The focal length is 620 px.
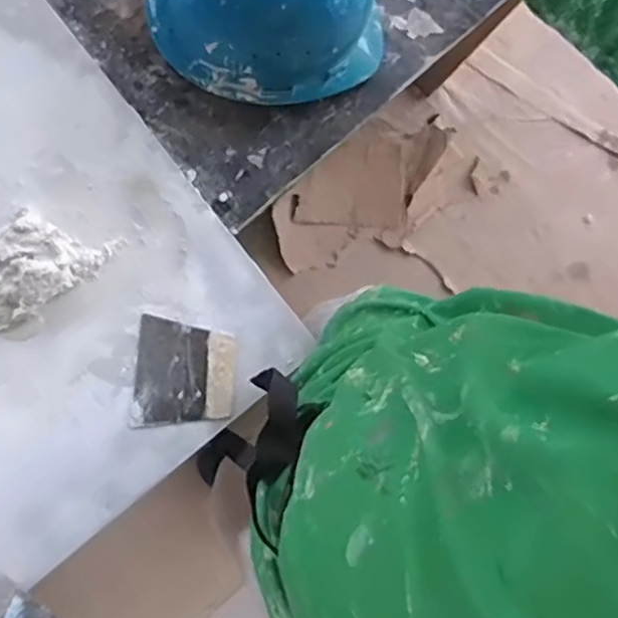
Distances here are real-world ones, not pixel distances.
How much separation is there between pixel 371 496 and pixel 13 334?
1.319 feet

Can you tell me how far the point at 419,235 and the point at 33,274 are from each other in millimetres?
1093

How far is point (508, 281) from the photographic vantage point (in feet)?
5.061

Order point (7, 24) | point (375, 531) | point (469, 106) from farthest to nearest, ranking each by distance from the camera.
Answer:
point (469, 106), point (7, 24), point (375, 531)

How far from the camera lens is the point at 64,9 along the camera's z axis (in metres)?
0.648

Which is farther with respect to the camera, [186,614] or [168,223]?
[186,614]

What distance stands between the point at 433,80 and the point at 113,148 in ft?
3.612

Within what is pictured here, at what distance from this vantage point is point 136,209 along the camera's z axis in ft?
2.109

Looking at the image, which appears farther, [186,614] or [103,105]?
[186,614]

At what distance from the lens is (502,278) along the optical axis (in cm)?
153.3

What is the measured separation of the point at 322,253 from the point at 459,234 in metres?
0.330

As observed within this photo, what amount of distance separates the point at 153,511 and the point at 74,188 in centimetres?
95.8

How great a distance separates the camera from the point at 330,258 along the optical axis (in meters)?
1.505

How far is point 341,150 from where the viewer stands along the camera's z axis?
4.802ft

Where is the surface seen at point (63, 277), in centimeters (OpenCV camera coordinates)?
(-24.7, -3.1, 59.7)

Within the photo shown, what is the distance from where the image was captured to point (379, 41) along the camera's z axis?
719 mm

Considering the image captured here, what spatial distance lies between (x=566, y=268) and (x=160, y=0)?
1.233 metres

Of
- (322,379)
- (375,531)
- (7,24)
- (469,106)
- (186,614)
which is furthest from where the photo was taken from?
(469,106)

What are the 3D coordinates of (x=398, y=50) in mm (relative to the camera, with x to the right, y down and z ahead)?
(105, -308, 724)

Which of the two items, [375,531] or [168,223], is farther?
[168,223]

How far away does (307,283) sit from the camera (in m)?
1.491

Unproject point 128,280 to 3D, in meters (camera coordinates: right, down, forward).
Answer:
(-0.191, -0.030, 0.635)

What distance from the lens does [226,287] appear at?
2.161ft
